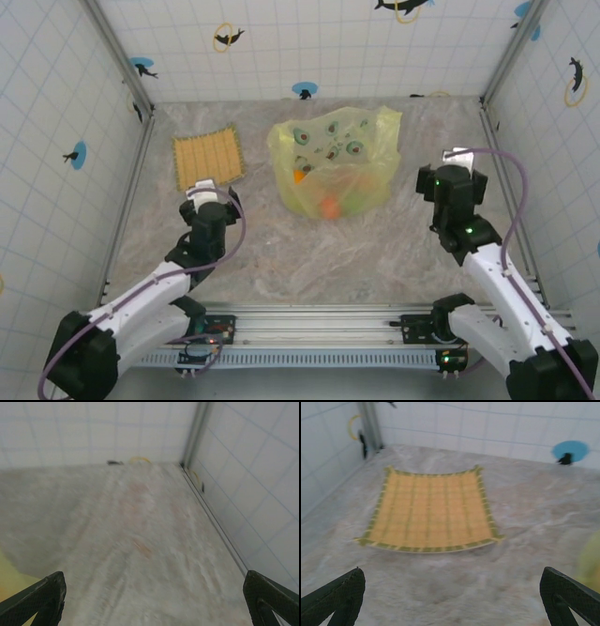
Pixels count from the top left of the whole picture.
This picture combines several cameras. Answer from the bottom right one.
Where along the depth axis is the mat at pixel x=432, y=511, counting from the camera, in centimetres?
34.1 cm.
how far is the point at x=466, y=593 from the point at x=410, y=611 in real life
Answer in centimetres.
7.4 cm.
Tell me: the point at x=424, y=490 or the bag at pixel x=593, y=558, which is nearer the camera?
The bag at pixel x=593, y=558.
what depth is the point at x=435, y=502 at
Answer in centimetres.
36.1 cm.
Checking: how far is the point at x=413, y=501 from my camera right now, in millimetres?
361 mm.
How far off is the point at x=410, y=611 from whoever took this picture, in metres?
0.224 m.
